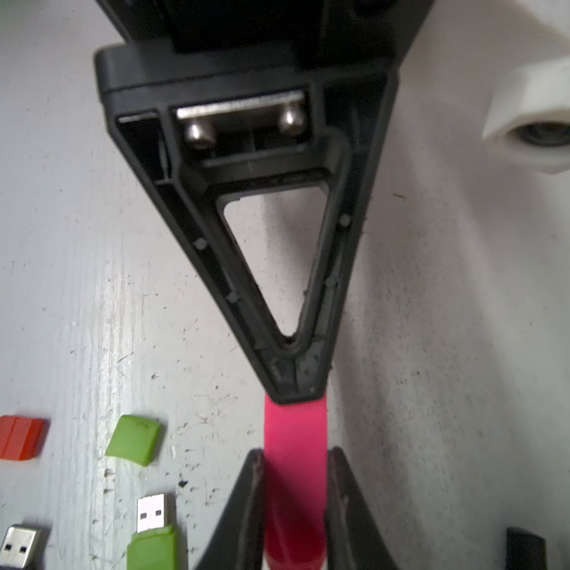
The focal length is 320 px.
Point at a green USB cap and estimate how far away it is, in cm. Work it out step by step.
Pixel: (131, 444)
Endpoints: (113, 433), (154, 445)
Size in pixels = sqrt((154 - 113)**2 + (445 - 433)**2) = 43 px
Actual size ~ 1.9 cm
Depth = focal length * actual size / size in pixels = 320 * 1.9 / 43 = 14.1 cm
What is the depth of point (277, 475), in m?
0.090
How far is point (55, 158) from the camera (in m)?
0.200
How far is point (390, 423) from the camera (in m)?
0.165
